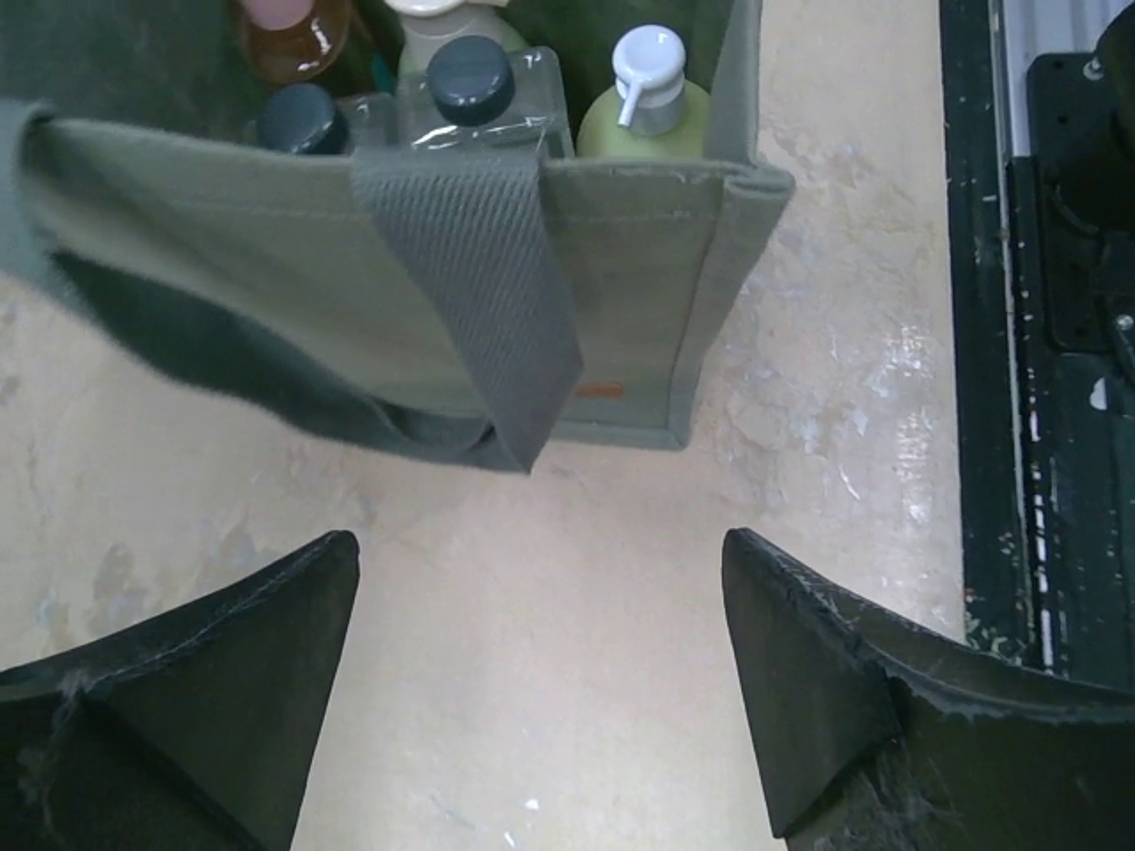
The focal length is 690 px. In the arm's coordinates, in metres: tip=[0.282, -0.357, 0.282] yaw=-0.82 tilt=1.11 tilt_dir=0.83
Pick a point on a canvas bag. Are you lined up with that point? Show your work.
Canvas bag: at (467, 309)
Spot straight below the gripper: (630, 596)
Offset right in the image ≈ -0.018 m
Offset up in the image ≈ 0.058 m
Image right, in the arm's axes = (cos(yaw), sin(yaw)) = (cos(-0.82), sin(-0.82)) = (0.682, -0.731)
Image up, in the arm's axes = (-sin(yaw), cos(yaw)) = (0.731, 0.682)
Move = offset right · image right + offset up · image up = -0.018 · (0.682, -0.731) + 0.058 · (0.731, 0.682) = (0.030, 0.053) m
New position = tip + move = (0.282, -0.357) + (0.030, 0.053) = (0.312, -0.304) m
Distance to move = √(0.030² + 0.053²) = 0.061 m
Lined up (within 0.02 m)? 0.061 ≥ 0.02, so no
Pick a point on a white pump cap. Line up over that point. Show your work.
White pump cap: at (648, 61)
Spot straight below the gripper: (630, 596)
Offset right in the image ≈ 0.026 m
Offset up in the image ≈ 0.211 m
Image right, in the arm's axes = (cos(yaw), sin(yaw)) = (cos(-0.82), sin(-0.82)) = (0.682, -0.731)
Image up, in the arm's axes = (-sin(yaw), cos(yaw)) = (0.731, 0.682)
Move = offset right · image right + offset up · image up = 0.026 · (0.682, -0.731) + 0.211 · (0.731, 0.682) = (0.172, 0.125) m
New position = tip + move = (0.282, -0.357) + (0.172, 0.125) = (0.454, -0.232) m
Distance to move = √(0.172² + 0.125²) = 0.213 m
Lined up already (within 0.02 m)? 0.213 ≥ 0.02, so no
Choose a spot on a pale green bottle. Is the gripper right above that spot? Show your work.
Pale green bottle: at (651, 116)
Spot straight below the gripper: (630, 596)
Offset right in the image ≈ 0.026 m
Offset up in the image ≈ 0.200 m
Image right, in the arm's axes = (cos(yaw), sin(yaw)) = (cos(-0.82), sin(-0.82)) = (0.682, -0.731)
Image up, in the arm's axes = (-sin(yaw), cos(yaw)) = (0.731, 0.682)
Move = offset right · image right + offset up · image up = 0.026 · (0.682, -0.731) + 0.200 · (0.731, 0.682) = (0.164, 0.117) m
New position = tip + move = (0.282, -0.357) + (0.164, 0.117) = (0.446, -0.240) m
Distance to move = √(0.164² + 0.117²) = 0.201 m
Lined up (within 0.02 m)? 0.201 ≥ 0.02, so no
